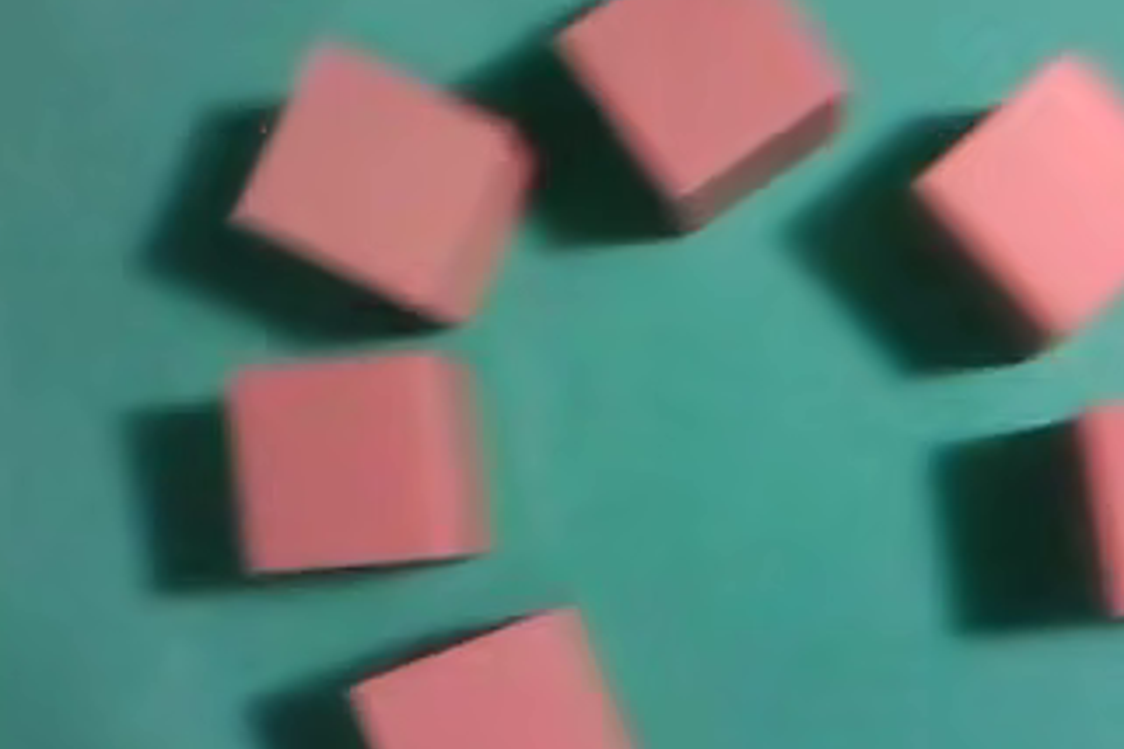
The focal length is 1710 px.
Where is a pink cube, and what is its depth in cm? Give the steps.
Position in the image: (709, 71)
Opposite edges: (620, 138), (799, 10)
Apparent size = √((799 − 620)² + (138 − 10)²) = 220 px
Actual size ≈ 3.2 cm
Depth = focal length × actual size / apparent size = 1710 × 3.2 / 220 = 24.9 cm
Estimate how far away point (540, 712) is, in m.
0.241
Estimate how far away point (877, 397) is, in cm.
27.4
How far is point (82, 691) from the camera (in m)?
0.275
